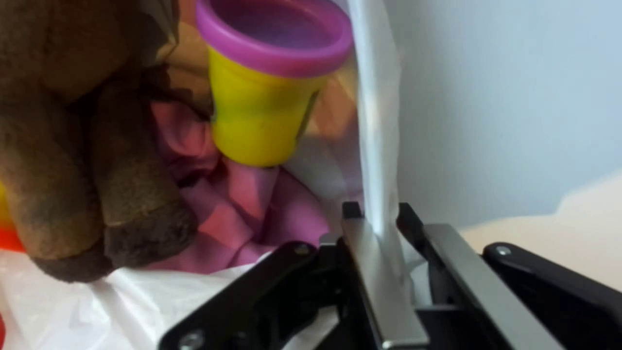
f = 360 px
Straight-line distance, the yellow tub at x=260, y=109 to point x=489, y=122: 0.10 metres.
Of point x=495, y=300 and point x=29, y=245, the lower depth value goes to point x=495, y=300.
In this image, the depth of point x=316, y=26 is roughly 0.12 metres.
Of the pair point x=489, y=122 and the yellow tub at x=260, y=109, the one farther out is point x=489, y=122.
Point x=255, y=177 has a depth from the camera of 0.16 metres.
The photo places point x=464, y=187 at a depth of 0.17 metres.
